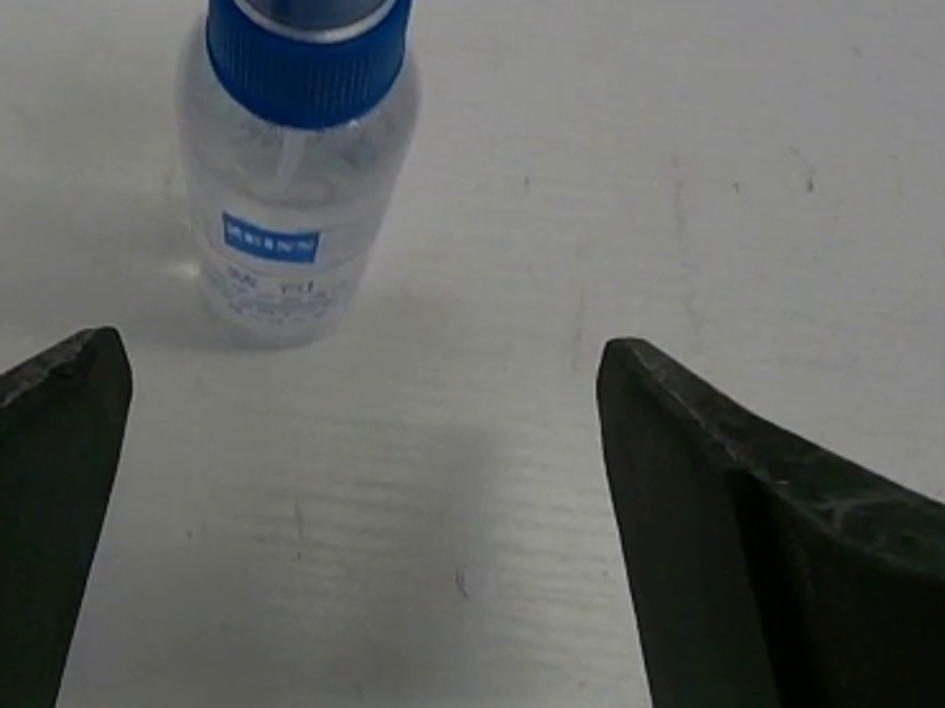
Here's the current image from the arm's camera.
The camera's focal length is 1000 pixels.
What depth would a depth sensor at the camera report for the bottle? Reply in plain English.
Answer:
Estimated at 4.4 inches.
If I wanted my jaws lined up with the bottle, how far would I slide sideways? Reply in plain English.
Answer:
About 0.2 inches to the left.
